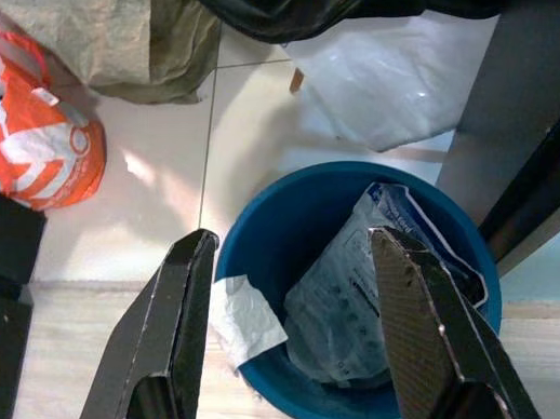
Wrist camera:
<question>How much extra depth does point column 131, row 276 have over point column 455, row 146?
[A] 0.025 m
[B] 0.054 m
[C] 0.116 m
[D] 0.248 m</question>
<answer>D</answer>
<question>Is point column 94, row 97 less than 2.3 m out from the lens?
[A] No
[B] Yes</question>
<answer>B</answer>
<question>0.4 m: is point column 275, row 71 farther than that from the camera?
[A] Yes
[B] No</question>
<answer>A</answer>
<question>I want to know how far point column 251, row 78 is from the camera.
[A] 0.983 m
[B] 1.584 m</question>
<answer>A</answer>
<question>depth of point column 361, row 280
[A] 0.392 m
[B] 0.634 m</question>
<answer>B</answer>
<question>distance camera point column 44, row 41
[A] 2.016 m
[B] 0.675 m
[C] 1.166 m
[D] 3.485 m</question>
<answer>B</answer>
